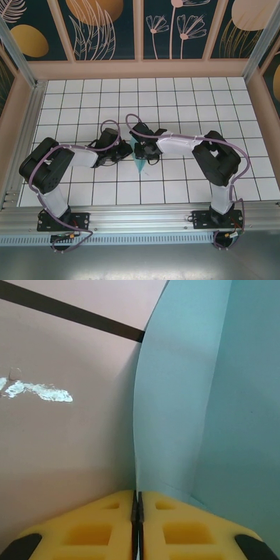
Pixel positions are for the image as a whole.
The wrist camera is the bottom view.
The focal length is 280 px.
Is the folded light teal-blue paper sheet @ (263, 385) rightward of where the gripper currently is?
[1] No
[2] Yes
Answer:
[2] Yes
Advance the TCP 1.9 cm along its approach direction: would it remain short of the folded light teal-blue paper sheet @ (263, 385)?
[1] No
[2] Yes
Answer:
[2] Yes
